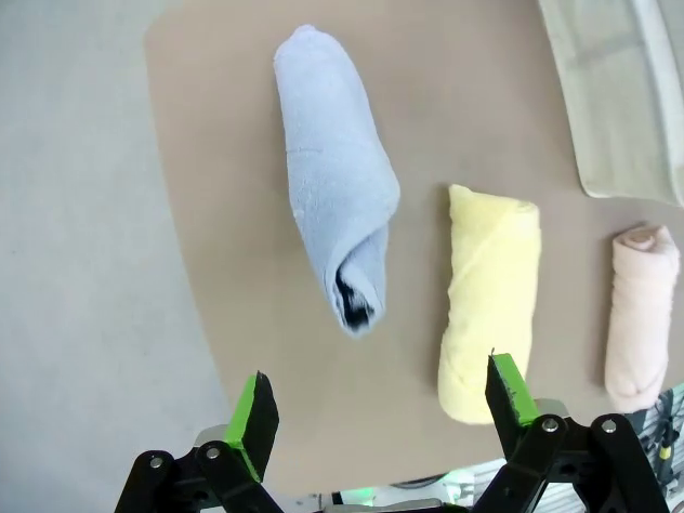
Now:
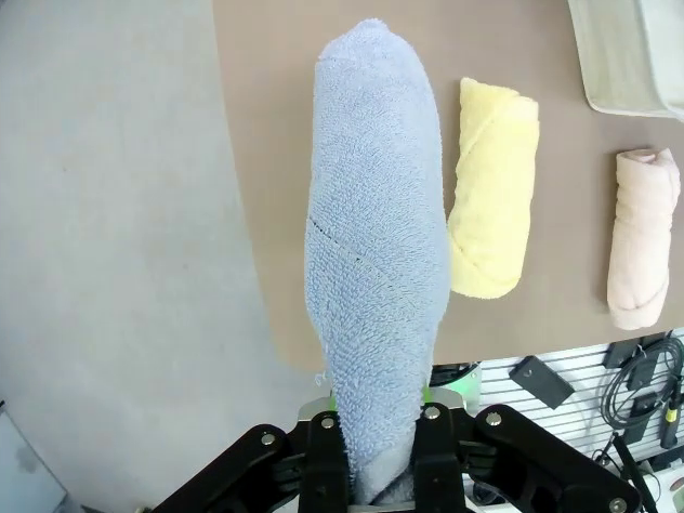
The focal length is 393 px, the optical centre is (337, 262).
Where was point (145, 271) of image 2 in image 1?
[106, 359]
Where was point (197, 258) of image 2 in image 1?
[158, 344]
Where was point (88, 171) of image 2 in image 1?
[38, 256]
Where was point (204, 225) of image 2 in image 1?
[162, 311]
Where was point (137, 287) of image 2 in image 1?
[100, 375]
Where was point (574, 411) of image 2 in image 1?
hidden
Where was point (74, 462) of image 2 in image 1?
out of view
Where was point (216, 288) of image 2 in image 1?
[182, 374]
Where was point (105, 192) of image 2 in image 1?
[58, 278]
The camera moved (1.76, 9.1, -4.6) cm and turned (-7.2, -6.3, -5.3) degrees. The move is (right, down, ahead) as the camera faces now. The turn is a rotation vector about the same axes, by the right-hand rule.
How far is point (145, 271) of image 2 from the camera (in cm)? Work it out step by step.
In image 1: (106, 359)
Lens distortion: too large to triangulate
Estimated depth ≈ 152.1 cm
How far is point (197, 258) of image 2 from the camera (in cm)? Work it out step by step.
In image 1: (158, 344)
Lens distortion: too large to triangulate
Estimated depth ≈ 146.6 cm
